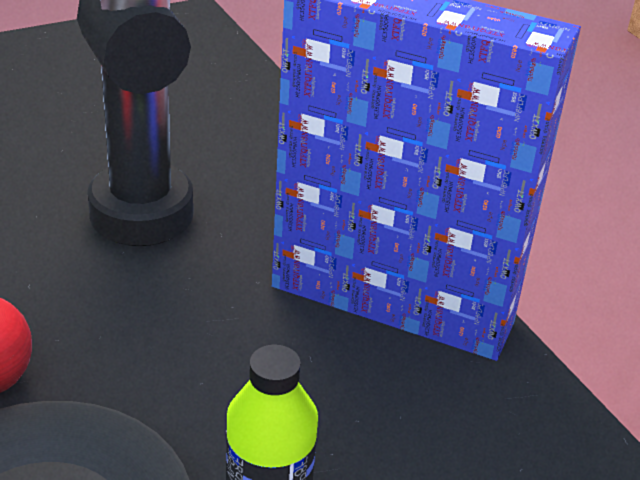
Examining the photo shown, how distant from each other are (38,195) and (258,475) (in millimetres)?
457

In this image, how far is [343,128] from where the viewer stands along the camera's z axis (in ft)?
2.697

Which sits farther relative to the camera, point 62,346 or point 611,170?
point 611,170

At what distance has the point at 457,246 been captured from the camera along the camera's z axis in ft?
2.757

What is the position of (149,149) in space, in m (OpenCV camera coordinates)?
(-0.145, -0.077, 0.938)

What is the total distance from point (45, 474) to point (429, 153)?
0.355 meters

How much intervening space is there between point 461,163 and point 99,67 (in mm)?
566

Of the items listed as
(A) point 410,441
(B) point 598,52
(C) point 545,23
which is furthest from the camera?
(B) point 598,52

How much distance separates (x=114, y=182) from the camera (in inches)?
38.01

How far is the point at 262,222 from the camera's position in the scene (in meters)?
1.016

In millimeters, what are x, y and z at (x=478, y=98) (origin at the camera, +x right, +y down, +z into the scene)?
(110, -98, 762)

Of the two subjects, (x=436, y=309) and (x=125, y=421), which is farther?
(x=436, y=309)

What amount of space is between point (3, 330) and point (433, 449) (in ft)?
1.063

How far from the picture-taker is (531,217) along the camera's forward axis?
0.818 meters

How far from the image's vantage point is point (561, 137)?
2.886 metres

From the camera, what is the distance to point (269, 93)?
120.1 cm

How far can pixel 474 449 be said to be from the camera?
0.813m
